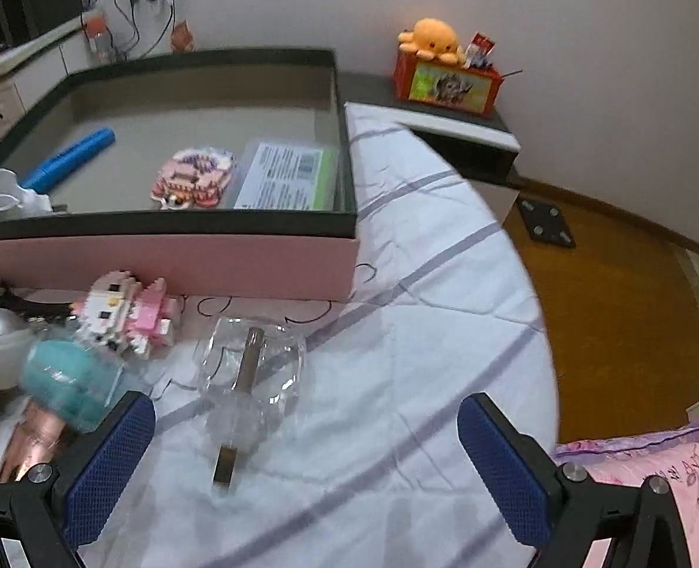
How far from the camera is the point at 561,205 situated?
1.508 metres

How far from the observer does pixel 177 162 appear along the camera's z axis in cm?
20.3

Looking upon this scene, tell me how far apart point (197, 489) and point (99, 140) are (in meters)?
0.280

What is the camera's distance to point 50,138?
0.234m

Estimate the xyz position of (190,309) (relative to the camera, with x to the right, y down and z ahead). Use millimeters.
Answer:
(-81, 13, 173)

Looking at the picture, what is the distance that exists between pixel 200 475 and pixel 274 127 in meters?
0.260

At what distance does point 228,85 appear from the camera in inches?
11.46

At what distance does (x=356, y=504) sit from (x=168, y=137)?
0.292 metres

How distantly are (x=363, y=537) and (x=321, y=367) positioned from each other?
7.9cm

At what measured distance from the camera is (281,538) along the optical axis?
11.5cm

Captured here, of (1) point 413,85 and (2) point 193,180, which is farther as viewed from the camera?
(1) point 413,85

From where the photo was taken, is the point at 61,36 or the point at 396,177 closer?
the point at 396,177

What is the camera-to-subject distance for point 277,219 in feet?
0.475

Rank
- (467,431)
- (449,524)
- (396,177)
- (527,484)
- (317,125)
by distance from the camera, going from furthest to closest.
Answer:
(317,125) → (396,177) → (449,524) → (467,431) → (527,484)

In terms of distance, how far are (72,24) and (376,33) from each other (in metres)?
1.041

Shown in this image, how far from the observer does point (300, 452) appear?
0.138m

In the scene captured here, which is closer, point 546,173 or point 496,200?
point 496,200

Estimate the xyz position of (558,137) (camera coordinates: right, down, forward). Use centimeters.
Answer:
(91.4, -62.2, 128.5)

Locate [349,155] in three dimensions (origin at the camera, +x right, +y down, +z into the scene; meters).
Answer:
(0.001, -0.064, 0.174)

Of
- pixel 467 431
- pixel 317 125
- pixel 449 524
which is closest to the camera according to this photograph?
pixel 467 431

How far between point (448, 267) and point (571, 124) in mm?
1508

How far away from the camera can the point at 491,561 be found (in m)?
0.116

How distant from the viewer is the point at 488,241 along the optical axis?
0.754 ft
